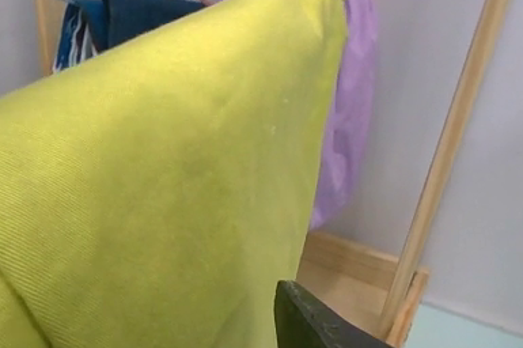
### How far off is the lilac garment near (348, 121) from whoever took this picture (cm)? Leave out the unit.
52.5

### Is the cloth near (98, 244) less than 2 cm from where the fingers end? (yes/no)
No

### Before grasping the lilac garment near (348, 121), does the gripper need to go left? (yes/no)
No

